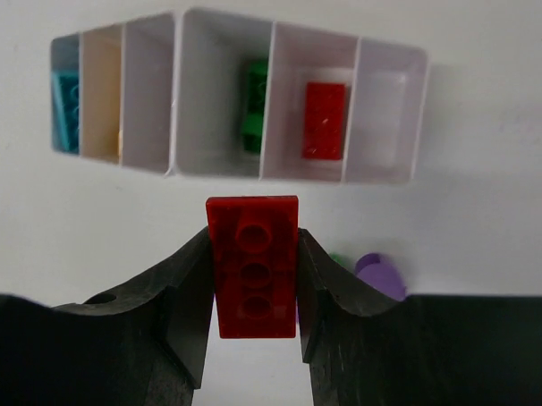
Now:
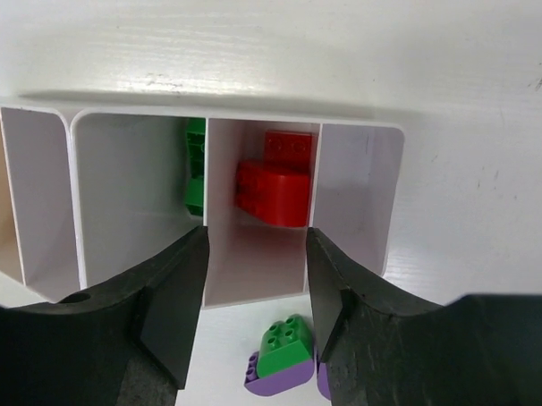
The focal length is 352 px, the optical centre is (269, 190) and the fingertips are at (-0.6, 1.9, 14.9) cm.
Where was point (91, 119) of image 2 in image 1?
[193, 17]
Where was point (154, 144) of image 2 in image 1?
[226, 69]
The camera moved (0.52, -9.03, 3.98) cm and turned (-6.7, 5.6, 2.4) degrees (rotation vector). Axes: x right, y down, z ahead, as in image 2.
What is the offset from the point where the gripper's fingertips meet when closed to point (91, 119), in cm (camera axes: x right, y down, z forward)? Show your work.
In image 1: (193, 17)
Lens distortion: small
Without the rotation = (193, 17) rotated by (6.7, -5.6, -2.4) degrees = (140, -39)
Parallax in y = -39 - 119 = -158 px
Pixels from centre = -39 - 190 = -229 px
Depth = (focal length · move down - pixels from centre · move ahead) / parallax = (352 · (-9.03) - (-229) · 3.98) / (-158) = (-3178.56 - (-911.42)) / (-158) = -2267.14 / (-158) = 14.3 cm
Right of the camera = (x - centre x) · depth / focal length = (91 - 269) · 14.3 / 352 = -7.2 cm
Down from the camera = (y - centre y) · depth / focal length = (119 - 190) · 14.3 / 352 = -2.9 cm
Offset = (right, down, depth) - fingertips = (-7.2, -2.9, 14.3) - (-0.6, 1.9, 14.9) = (-6.6, -4.8, -0.6) cm
Would closing now pinch that exact spot? no
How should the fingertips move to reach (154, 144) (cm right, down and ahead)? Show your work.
In image 1: (226, 69)
Lens distortion: small
Without the rotation = (226, 69) rotated by (6.7, -5.6, -2.4) degrees = (181, 21)
Parallax in y = 21 - 144 = -123 px
Pixels from centre = 21 - 190 = -169 px
Depth = (focal length · move down - pixels from centre · move ahead) / parallax = (352 · (-9.03) - (-169) · 3.98) / (-123) = (-3178.56 - (-672.62)) / (-123) = -2505.94 / (-123) = 20.4 cm
Right of the camera = (x - centre x) · depth / focal length = (154 - 269) · 20.4 / 352 = -6.7 cm
Down from the camera = (y - centre y) · depth / focal length = (144 - 190) · 20.4 / 352 = -2.7 cm
Offset = (right, down, depth) - fingertips = (-6.7, -2.7, 20.4) - (-0.6, 1.9, 14.9) = (-6.1, -4.6, 5.5) cm
Would closing now pinch that exact spot? no
